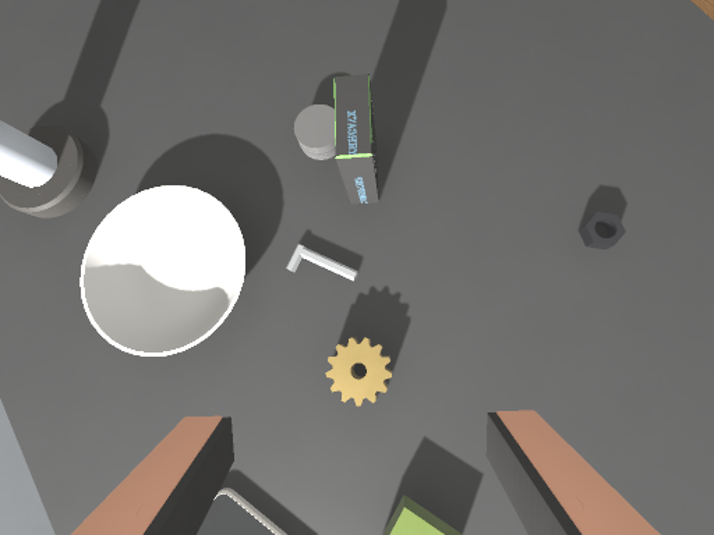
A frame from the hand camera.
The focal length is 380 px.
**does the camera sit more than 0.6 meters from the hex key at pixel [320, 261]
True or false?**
false

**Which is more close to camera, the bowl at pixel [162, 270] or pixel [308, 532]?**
pixel [308, 532]

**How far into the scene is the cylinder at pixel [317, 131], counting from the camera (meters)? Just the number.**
0.329

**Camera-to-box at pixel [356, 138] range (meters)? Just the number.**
0.251

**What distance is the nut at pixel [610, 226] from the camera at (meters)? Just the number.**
0.303

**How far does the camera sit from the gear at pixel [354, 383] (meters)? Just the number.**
0.285

